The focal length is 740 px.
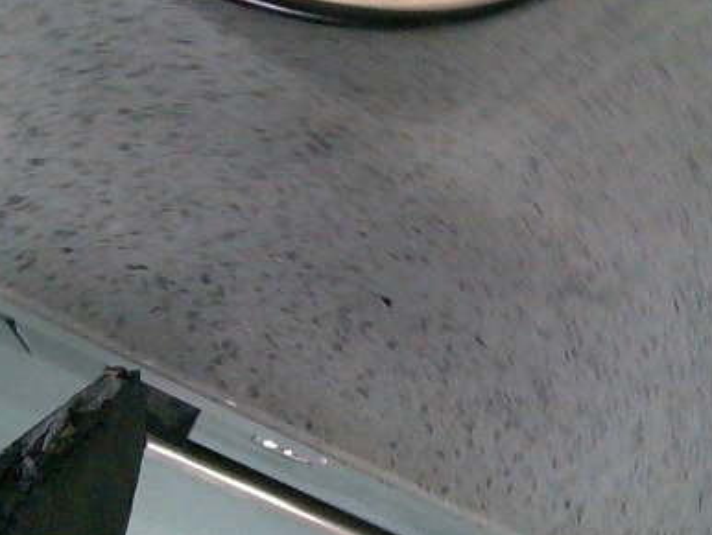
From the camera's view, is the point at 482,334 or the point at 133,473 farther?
the point at 482,334

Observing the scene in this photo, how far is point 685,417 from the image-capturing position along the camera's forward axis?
22.7 centimetres

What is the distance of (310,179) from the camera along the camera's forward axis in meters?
0.20

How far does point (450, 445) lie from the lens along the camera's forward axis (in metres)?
0.20

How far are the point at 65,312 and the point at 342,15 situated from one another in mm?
92

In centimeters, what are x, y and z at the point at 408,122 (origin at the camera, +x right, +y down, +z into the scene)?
(1.5, -4.3, 21.4)

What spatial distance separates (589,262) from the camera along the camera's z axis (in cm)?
22.6

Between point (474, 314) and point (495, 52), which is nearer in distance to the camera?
point (474, 314)

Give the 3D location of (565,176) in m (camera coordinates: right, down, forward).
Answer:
(0.066, -0.029, 0.230)

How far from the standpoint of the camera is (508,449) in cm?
20.4

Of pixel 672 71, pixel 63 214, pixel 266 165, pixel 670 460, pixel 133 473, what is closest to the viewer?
pixel 133 473

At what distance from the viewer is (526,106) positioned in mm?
230

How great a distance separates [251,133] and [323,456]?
86 mm

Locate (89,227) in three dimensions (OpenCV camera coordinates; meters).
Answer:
(-0.064, -0.010, 0.176)

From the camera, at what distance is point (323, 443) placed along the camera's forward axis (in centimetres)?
18.6

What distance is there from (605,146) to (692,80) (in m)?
0.05

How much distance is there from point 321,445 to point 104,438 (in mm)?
103

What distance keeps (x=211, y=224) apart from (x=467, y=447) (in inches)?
3.55

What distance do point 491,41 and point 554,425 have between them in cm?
12.0

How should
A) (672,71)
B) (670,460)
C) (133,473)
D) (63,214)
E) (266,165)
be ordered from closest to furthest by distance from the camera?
(133,473), (63,214), (266,165), (670,460), (672,71)

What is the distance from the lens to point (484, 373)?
20.6 centimetres

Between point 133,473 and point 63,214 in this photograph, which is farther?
point 63,214

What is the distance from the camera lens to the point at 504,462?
0.665 feet
